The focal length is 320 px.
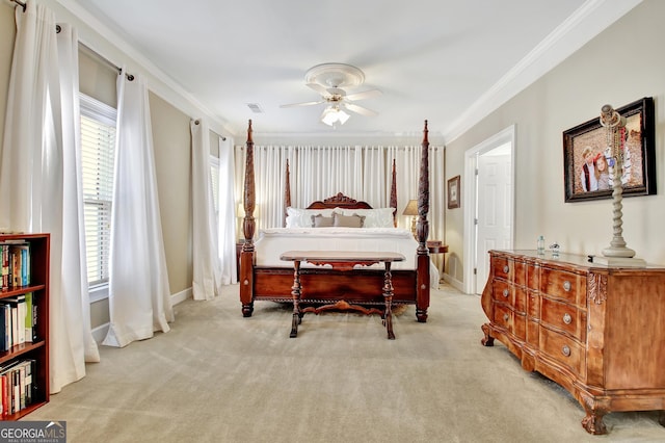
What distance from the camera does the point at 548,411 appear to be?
1805 mm

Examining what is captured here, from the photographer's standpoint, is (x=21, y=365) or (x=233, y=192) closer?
(x=21, y=365)

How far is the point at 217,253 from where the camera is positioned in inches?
185

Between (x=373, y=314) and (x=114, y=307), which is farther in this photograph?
(x=373, y=314)

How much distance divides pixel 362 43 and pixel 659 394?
10.3ft

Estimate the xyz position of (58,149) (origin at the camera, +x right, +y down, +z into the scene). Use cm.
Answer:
(-183, -48, 211)

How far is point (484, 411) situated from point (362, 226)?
379 centimetres

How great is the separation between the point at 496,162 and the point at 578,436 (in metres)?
3.73

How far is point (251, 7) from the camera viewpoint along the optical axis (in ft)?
7.87

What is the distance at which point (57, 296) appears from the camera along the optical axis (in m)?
2.02

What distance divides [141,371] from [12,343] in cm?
76

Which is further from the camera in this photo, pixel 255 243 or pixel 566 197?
pixel 255 243

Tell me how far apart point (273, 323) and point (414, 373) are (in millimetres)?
1616

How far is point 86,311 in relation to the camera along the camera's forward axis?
2336 millimetres

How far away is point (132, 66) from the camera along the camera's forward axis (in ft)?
10.2

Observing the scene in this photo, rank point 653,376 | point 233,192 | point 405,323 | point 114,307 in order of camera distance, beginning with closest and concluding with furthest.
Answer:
point 653,376, point 114,307, point 405,323, point 233,192

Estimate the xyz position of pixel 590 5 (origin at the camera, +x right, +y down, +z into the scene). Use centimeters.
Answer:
(186, -155, 228)

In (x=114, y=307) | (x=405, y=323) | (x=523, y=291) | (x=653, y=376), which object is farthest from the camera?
(x=405, y=323)

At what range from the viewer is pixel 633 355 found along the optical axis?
5.41ft

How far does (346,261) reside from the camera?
9.55 ft

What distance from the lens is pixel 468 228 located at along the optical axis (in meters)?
4.73

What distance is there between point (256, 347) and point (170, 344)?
0.75 meters

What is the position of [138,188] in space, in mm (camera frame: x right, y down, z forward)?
(-1771, -299, 2893)
